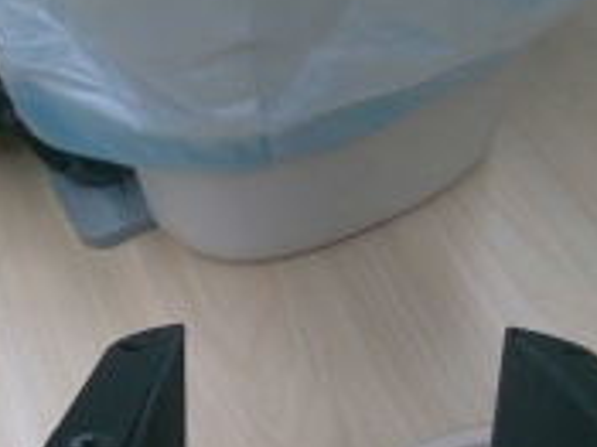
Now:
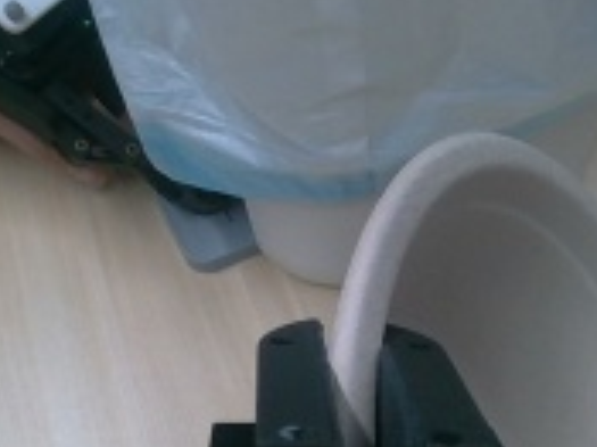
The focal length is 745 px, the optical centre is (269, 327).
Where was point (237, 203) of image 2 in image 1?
[128, 172]
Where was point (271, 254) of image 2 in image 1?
[168, 228]
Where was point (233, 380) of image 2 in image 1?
hidden
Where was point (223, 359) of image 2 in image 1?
hidden
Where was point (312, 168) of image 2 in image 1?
[200, 132]
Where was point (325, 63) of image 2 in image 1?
[206, 11]
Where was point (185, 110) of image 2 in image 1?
[59, 67]
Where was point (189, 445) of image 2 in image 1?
hidden
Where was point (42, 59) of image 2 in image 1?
out of view
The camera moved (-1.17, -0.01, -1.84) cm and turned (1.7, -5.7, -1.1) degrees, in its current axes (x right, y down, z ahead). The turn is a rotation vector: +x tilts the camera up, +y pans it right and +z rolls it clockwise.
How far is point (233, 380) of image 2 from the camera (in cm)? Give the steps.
In image 1: hidden, so can't triangulate
Depth by eye ~ 32.5 cm
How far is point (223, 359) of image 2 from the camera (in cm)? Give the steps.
In image 1: hidden, so can't triangulate
Depth by eye ~ 33.1 cm
